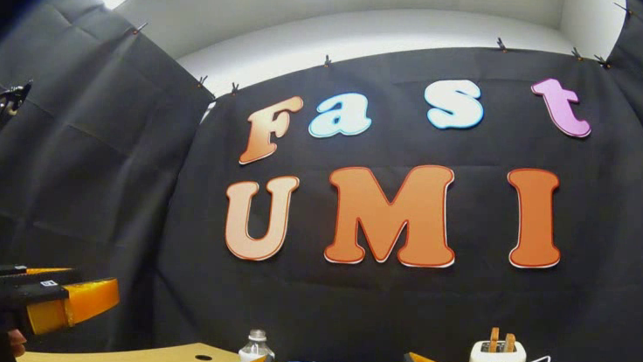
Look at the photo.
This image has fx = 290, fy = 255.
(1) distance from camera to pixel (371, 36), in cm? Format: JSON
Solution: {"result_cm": 146.8}
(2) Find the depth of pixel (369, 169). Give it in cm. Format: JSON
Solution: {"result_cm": 82.5}
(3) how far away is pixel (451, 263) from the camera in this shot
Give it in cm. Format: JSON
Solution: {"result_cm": 59.5}
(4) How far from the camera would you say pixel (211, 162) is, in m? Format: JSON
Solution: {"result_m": 1.184}
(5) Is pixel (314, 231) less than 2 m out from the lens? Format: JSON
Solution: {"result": true}
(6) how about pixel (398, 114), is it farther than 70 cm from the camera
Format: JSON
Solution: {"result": true}
